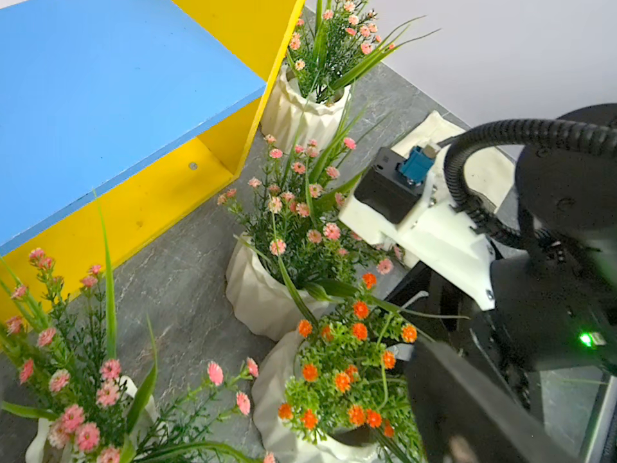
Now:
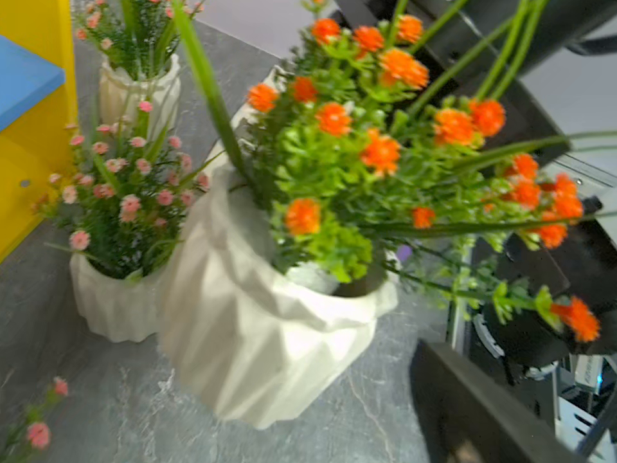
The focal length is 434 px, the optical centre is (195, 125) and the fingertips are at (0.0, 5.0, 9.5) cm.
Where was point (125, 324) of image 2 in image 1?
[269, 322]
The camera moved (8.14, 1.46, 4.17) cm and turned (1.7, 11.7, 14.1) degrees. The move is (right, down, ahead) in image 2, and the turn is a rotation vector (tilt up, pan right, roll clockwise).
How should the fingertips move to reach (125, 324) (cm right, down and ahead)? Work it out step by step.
Same point in image 1: (269, 322)
Lens distortion: small
Corrected for the turn = (269, 322) rotated by (-1.7, -11.7, -14.1) degrees = (228, 319)
Parallax in x = 228 − 125 = 103 px
Pixels from centre = 228 − 195 = 33 px
Depth = (focal length × move right − pixels from centre × move ahead) / parallax = (434 × 8.14 − 33 × 4.17) / 103 = (3532.76 − 137.61) / 103 = 3395.15 / 103 = 33.0 cm
Right of the camera ≈ -5.4 cm
Down from the camera ≈ 14.1 cm
Offset = (right, down, depth) − fingertips = (-5.4, 14.1, 33.0) − (0.0, 5.0, 9.5) = (-5.4, 9.1, 23.5) cm
Between the fingers? no
